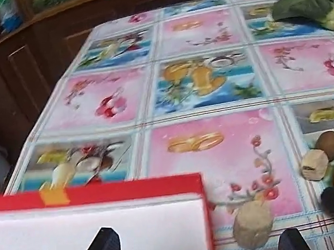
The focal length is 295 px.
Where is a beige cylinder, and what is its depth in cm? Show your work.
Position in the image: (252, 223)
Endpoints: (233, 222), (273, 227)
Apparent size = √((273 − 233)² + (227 − 222)²) = 40 px
Physical size ≈ 2.6 cm
Depth = focal length × physical size / apparent size = 295 × 2.6 / 40 = 19.2 cm
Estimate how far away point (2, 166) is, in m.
1.324
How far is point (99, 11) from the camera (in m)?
1.128
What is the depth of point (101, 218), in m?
0.224
